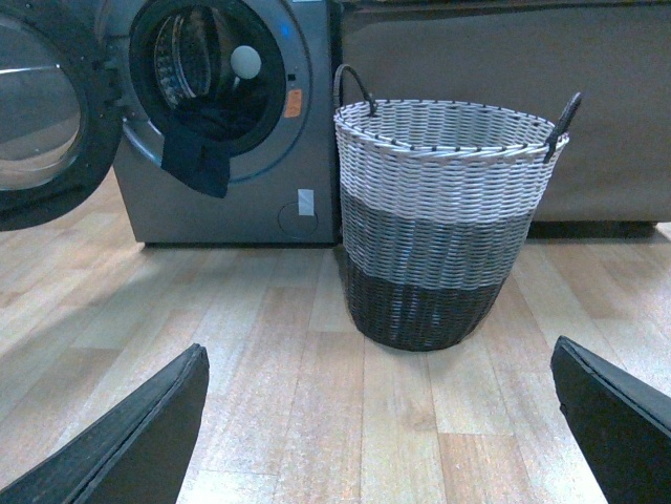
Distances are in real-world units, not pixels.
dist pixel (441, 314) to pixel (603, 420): 72 cm
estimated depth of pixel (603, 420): 8 cm
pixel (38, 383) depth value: 79 cm
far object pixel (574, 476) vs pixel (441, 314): pixel (441, 314)
